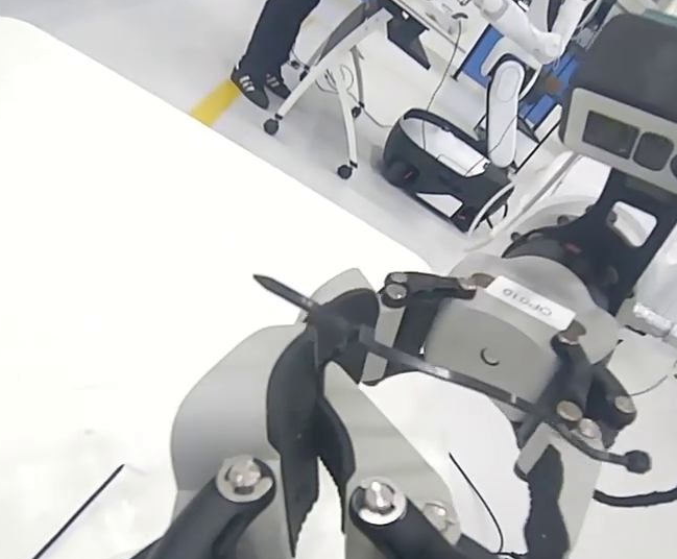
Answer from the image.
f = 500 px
Question: Pixel [481, 10] is how far from the camera? Roughly is fine. Answer in a sentence.
Answer: The distance from the camera to pixel [481, 10] is 7 ft.

Question: what depth is pixel [4, 234] at
Roughly is fine. Answer in a sentence.
Answer: The camera's distance to pixel [4, 234] comes out to 1 ft.

Question: From this vantage point, how far off is pixel [359, 158]? Roughly is fine. Answer in a sentence.
Answer: From the look of it, pixel [359, 158] is 9 ft from the camera.

